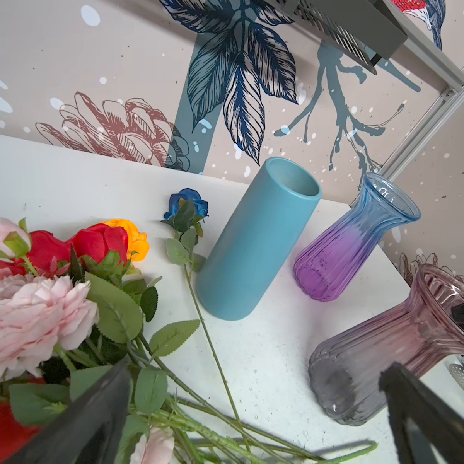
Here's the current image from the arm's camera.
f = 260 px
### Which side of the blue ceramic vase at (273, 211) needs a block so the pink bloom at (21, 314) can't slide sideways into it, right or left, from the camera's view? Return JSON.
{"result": "left"}

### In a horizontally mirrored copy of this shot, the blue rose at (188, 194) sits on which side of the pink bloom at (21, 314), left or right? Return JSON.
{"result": "left"}

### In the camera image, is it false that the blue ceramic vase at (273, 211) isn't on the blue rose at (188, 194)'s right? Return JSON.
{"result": "yes"}

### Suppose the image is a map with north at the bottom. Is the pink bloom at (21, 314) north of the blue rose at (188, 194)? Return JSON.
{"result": "yes"}

